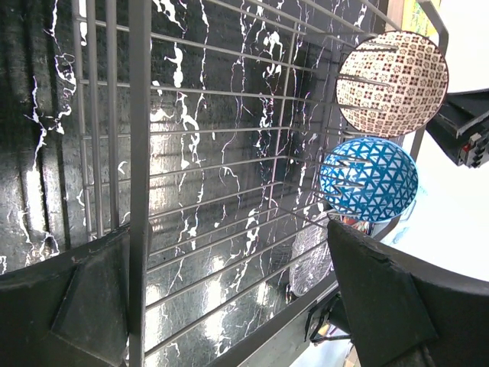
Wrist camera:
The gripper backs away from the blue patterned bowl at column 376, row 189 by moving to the left.
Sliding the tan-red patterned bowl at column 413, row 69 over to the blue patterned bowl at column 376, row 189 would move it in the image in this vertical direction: down.
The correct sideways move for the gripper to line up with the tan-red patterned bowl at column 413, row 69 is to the right.
